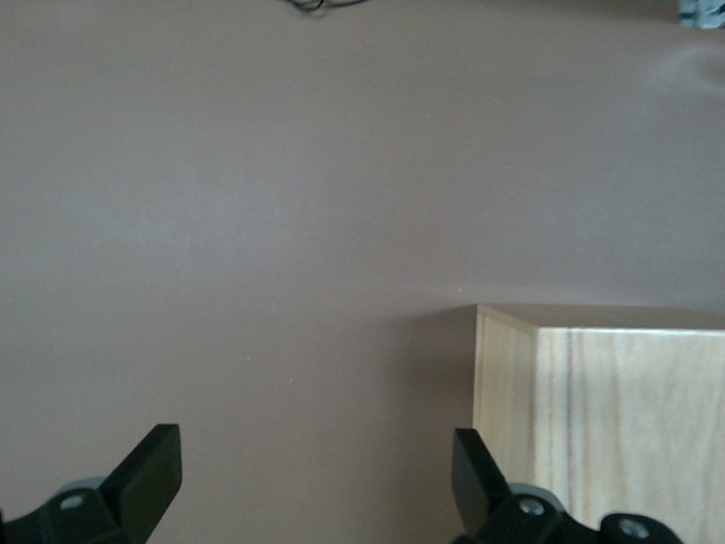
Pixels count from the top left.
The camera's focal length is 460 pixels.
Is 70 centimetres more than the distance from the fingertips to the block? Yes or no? yes
